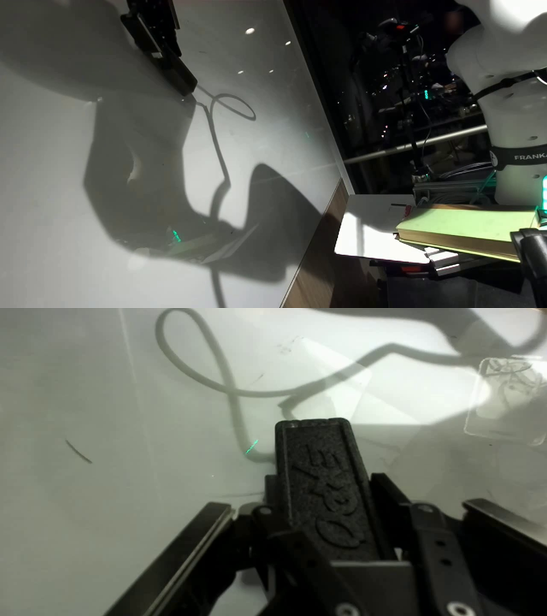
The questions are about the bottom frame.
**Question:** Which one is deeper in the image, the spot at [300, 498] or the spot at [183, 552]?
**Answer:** The spot at [300, 498]

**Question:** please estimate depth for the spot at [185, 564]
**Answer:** 3.6 inches

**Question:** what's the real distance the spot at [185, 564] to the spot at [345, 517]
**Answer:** 2.9 inches

